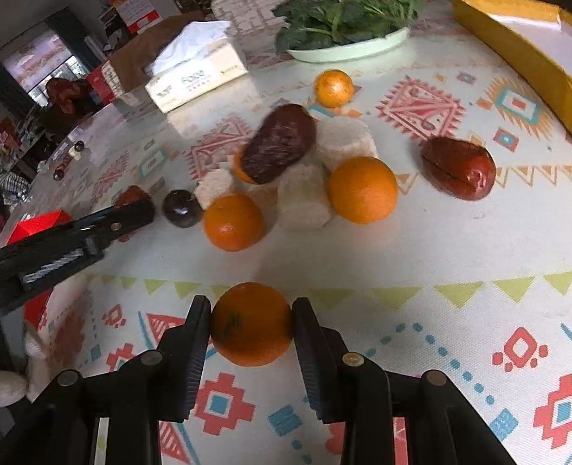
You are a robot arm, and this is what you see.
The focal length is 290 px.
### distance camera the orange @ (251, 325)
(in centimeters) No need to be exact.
It's roughly 10 centimeters from the lens.

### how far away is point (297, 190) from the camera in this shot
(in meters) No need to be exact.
Maybe 0.14 meters.

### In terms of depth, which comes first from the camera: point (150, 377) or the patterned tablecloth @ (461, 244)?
It's point (150, 377).

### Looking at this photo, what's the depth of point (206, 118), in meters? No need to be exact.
I'd estimate 0.30 meters.

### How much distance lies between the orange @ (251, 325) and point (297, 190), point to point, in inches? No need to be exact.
I get 3 inches.

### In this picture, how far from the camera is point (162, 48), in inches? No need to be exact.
Estimated at 28 inches.

